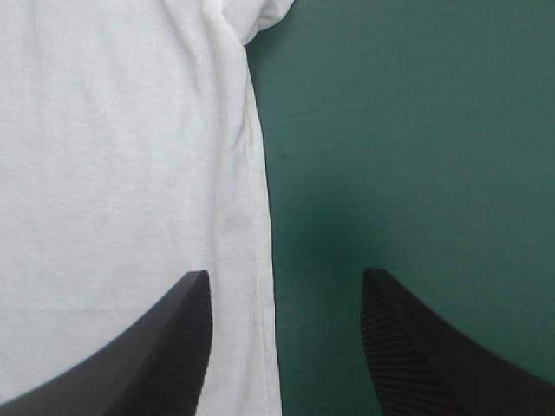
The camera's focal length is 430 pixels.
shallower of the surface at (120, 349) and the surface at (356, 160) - The surface at (120, 349).
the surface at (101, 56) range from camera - 279 millimetres.
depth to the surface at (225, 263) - 261 millimetres.
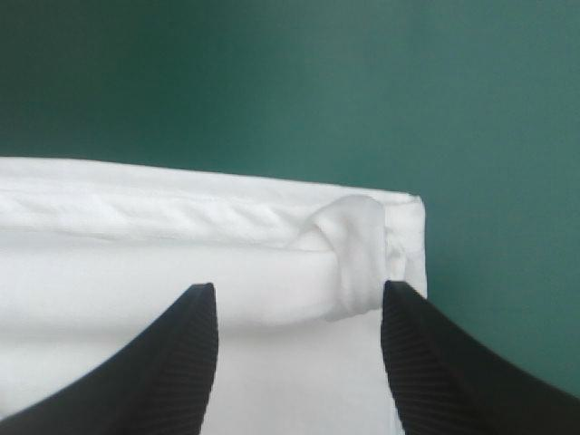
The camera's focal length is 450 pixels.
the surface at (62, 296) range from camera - 194 millimetres.
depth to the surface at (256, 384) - 197 millimetres.
